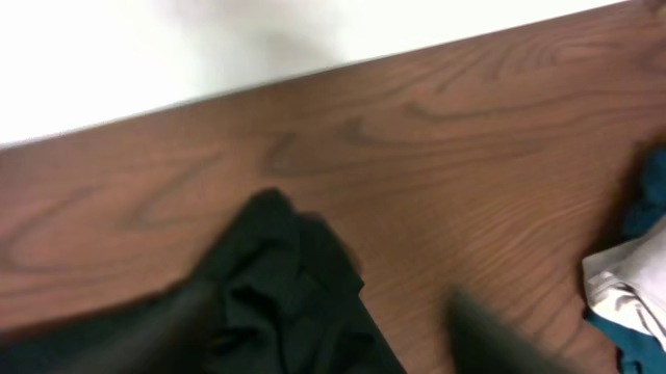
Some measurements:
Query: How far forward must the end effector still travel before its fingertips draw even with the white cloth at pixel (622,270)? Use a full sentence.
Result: The axial distance from the jaws to the white cloth at pixel (622,270) is 172 mm.
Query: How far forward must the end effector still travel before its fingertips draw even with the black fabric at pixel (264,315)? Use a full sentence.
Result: The axial distance from the jaws to the black fabric at pixel (264,315) is 148 mm.
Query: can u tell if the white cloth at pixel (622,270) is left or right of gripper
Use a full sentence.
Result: Aligning the TCP with the white cloth at pixel (622,270) requires a shift to the right.
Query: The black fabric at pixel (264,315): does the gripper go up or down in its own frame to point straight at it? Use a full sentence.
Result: In the gripper frame, the vertical direction toward the black fabric at pixel (264,315) is down.
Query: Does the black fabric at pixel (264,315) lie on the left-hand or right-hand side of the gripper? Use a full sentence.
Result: To grasp the black fabric at pixel (264,315), the jaws have to slide left.
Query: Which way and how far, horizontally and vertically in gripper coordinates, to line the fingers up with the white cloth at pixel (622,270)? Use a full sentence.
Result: The sideways and vertical offset from the gripper's axis to the white cloth at pixel (622,270) is 262 mm right and 124 mm down.
